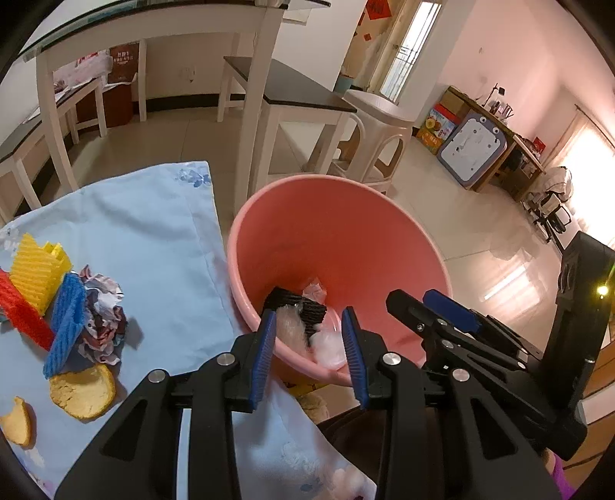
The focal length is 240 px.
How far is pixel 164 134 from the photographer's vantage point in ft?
3.50

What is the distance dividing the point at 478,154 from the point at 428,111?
2.355ft

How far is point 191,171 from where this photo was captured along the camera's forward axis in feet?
0.80

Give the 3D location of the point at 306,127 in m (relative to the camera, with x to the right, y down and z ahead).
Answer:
(-0.015, -0.863, 1.470)

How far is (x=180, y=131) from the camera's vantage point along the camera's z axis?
1114 mm

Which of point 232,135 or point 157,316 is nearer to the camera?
point 157,316

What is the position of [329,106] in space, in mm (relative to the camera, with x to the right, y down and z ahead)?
(64, -457, 636)

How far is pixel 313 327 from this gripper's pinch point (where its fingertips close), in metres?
0.24

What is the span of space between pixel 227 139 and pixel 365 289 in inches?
47.05

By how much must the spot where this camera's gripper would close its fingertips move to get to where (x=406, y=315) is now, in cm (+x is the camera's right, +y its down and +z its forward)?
(6.3, 0.5, 0.9)

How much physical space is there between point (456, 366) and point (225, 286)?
0.17 meters

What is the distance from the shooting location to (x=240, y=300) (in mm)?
148

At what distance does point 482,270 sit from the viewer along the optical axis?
1.18m

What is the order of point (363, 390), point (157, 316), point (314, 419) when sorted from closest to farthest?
1. point (363, 390)
2. point (157, 316)
3. point (314, 419)

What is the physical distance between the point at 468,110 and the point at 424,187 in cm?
118.7

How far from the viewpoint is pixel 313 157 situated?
105.3 centimetres

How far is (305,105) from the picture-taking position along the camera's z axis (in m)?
0.60

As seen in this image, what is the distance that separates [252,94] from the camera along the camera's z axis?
18.52 inches

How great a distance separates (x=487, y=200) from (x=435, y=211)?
3.929ft

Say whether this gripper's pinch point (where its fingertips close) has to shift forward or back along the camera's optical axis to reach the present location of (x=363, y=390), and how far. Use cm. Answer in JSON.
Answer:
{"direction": "back", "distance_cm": 6.3}

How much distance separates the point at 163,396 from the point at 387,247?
0.29 m

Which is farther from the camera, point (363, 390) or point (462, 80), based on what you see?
point (462, 80)

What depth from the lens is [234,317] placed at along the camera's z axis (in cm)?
16.9

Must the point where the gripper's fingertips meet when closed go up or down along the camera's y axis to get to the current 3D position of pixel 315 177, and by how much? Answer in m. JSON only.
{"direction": "up", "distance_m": 0.118}

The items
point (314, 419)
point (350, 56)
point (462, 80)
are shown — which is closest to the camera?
point (314, 419)

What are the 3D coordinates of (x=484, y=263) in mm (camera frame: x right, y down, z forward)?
(1135, 67, 1224)

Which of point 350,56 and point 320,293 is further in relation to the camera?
point 350,56
